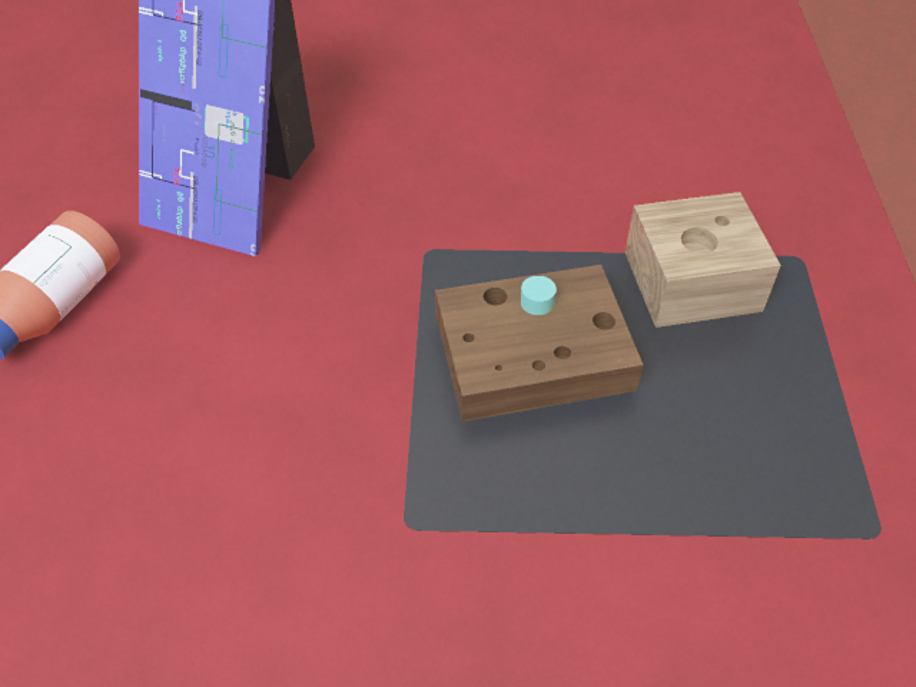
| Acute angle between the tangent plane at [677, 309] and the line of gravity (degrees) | 0 |
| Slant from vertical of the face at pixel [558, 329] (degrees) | 90 |
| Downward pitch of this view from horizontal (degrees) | 51 |
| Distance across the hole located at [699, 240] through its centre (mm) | 24 |
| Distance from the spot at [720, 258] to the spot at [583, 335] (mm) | 103 |
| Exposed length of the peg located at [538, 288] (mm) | 13 |
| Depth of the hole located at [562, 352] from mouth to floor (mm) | 9 |
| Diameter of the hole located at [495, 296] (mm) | 15 |
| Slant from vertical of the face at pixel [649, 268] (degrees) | 0 |
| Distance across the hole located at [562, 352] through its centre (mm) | 11 |
